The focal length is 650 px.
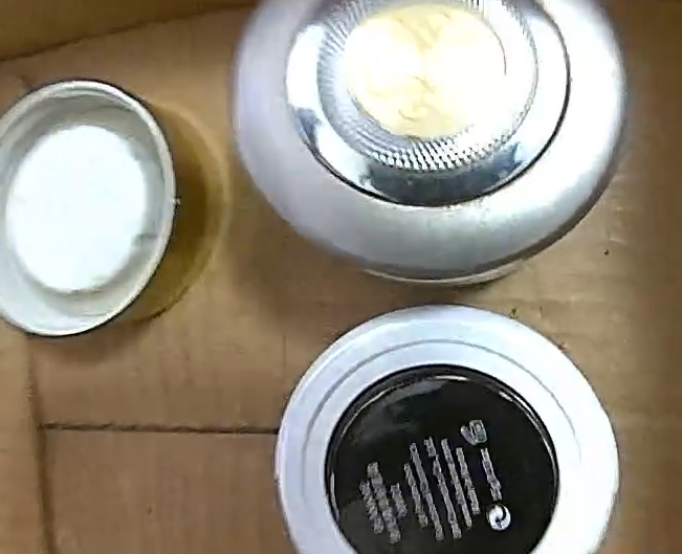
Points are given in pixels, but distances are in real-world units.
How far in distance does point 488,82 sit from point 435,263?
30mm

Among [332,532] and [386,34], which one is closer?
[386,34]

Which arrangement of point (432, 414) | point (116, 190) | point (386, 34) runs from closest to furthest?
1. point (386, 34)
2. point (432, 414)
3. point (116, 190)

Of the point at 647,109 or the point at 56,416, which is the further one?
the point at 56,416

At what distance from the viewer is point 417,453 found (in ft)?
0.402

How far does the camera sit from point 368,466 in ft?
0.409

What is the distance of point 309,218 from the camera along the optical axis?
10.4cm

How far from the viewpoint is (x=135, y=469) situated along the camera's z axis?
0.540 feet

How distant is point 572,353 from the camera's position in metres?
0.146

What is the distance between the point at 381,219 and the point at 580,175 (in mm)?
32

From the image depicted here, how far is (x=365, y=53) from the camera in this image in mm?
99

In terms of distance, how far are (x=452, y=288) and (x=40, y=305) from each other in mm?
101

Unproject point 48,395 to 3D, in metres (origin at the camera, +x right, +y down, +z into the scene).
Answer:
(-0.085, 0.031, 0.170)

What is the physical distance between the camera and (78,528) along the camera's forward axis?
167 mm

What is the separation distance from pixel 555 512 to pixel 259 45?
10.4 cm

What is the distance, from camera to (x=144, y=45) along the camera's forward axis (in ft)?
0.546

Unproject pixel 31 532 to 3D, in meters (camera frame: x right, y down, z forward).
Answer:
(-0.096, 0.074, 0.170)

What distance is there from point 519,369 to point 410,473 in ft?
0.098

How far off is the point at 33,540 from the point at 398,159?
6.24 inches

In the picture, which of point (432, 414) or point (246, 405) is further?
point (246, 405)

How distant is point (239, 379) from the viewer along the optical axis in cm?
16.1

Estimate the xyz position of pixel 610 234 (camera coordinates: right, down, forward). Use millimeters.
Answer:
(64, -12, 146)

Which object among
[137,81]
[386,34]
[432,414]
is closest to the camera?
[386,34]
